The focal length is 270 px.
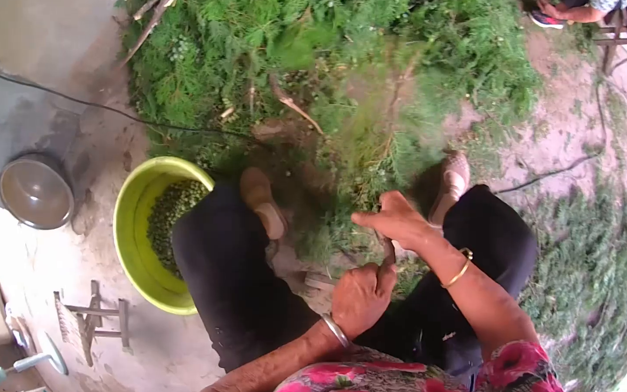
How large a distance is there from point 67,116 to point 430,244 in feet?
5.129

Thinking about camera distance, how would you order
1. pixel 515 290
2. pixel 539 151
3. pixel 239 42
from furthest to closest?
pixel 539 151 > pixel 239 42 > pixel 515 290

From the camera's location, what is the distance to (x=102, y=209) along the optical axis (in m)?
0.923

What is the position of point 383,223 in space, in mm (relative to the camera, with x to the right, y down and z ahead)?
(99, 40, 373)

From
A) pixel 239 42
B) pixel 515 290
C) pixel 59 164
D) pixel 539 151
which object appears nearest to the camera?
pixel 515 290

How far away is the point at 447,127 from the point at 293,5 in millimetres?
581

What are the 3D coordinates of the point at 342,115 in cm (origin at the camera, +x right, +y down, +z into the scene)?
(8.8, -24.0, 78.2)

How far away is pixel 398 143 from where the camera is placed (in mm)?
470

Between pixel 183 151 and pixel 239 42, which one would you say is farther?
pixel 183 151

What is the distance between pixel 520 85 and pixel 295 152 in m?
0.822

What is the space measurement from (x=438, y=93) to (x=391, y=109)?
0.382 m

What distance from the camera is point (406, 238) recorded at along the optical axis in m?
0.351

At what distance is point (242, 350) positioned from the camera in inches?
14.23

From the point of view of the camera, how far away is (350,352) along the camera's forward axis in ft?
1.107

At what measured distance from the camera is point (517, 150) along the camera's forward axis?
27.82 inches

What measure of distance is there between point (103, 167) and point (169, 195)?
18.13 inches

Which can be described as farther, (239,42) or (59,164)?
(59,164)

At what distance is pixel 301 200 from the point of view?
0.803 metres

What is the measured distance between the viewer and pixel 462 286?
0.304 m

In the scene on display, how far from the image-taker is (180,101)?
30.07 inches

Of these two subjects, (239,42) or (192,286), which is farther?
(239,42)

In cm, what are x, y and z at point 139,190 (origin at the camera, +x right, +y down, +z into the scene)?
(-55.1, -0.2, 72.4)

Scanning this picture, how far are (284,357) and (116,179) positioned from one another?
40.61 inches
